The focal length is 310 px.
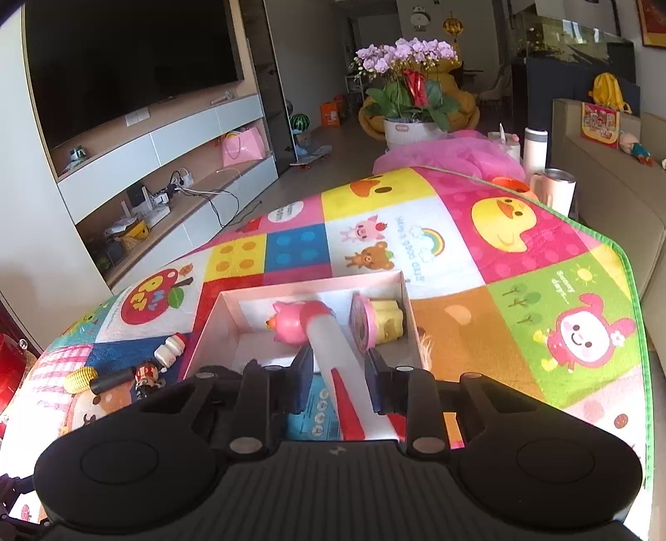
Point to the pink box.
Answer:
(410,316)

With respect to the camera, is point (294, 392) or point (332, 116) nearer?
point (294, 392)

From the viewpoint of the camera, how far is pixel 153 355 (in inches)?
14.18

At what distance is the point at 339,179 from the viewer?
2.217m

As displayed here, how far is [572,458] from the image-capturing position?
0.042 metres

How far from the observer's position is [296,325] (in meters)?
0.305

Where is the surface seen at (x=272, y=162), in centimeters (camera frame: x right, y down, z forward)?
(-52.5, -95.4, 234.7)

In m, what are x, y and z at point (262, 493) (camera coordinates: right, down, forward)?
(-0.013, 0.036, 0.043)

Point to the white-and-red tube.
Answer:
(333, 354)

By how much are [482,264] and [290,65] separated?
3.619 meters

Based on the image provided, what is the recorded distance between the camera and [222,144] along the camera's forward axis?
206.5 cm

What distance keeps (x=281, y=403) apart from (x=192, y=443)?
4.5cm

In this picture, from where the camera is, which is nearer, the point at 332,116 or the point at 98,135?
the point at 98,135

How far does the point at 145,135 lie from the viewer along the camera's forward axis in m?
1.196

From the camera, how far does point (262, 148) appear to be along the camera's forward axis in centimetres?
215.2

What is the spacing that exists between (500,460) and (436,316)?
1.060 feet

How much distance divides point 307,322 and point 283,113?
8.747 ft

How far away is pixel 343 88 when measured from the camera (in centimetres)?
466.5
